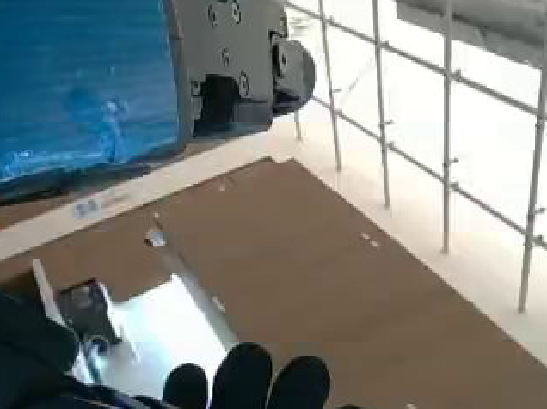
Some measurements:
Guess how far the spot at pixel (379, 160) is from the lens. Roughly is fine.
3.8 meters.

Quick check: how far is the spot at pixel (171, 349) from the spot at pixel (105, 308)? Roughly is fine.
0.4 meters.

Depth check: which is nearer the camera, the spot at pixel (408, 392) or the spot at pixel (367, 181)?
The spot at pixel (408, 392).

